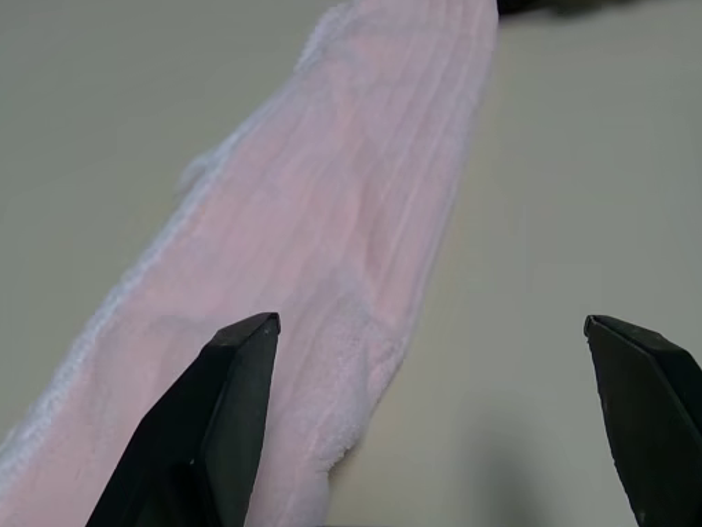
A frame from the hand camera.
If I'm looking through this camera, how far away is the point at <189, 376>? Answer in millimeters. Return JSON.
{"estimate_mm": 93}
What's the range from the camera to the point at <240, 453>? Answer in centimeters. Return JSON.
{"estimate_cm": 9.3}
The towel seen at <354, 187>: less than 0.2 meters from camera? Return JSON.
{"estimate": false}
